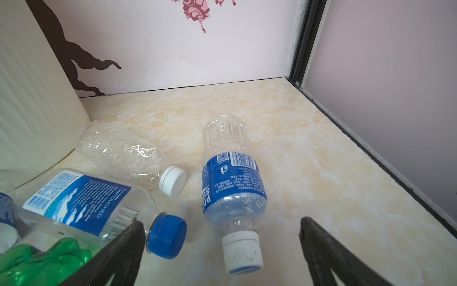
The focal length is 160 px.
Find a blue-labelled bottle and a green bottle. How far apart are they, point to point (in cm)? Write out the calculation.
Blue-labelled bottle: at (234, 196), depth ≈ 13.6 cm
Green bottle: at (50, 266), depth ≈ 11.6 cm
Difference in the image plane ≈ 14.0 cm
Depth difference = 13.6 − 11.6 = 2.0 cm
Total distance = √(difference in the image plane² + depth difference²) = √(14.0² + 2.0²) = 14.1 cm
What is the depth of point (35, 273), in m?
0.110
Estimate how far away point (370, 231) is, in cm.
16.9
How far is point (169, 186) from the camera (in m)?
0.182
